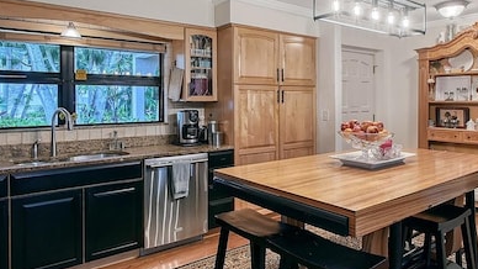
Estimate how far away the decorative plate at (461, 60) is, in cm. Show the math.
Opposite edges: (451, 68), (473, 56)
True size ≈ 31.1 cm
Size in the image = √((473 - 451)² + (68 - 56)²) = 25 px
Focal length ≈ 370 px
Depth = focal length × true size / size in the image = 370 × 31.1 / 25 = 460.3 cm
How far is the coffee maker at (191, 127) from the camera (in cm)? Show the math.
Opposite edges: (189, 109), (189, 145)
True size ≈ 37.6 cm
Size in the image = 145 - 109 = 36 px
Depth = focal length × true size / size in the image = 370 × 37.6 / 36 = 386.4 cm
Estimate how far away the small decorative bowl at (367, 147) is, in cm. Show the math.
Opposite edges: (341, 133), (401, 154)
True size ≈ 40.5 cm
Size in the image = √((401 - 341)² + (154 - 133)²) = 64 px
Depth = focal length × true size / size in the image = 370 × 40.5 / 64 = 234.1 cm
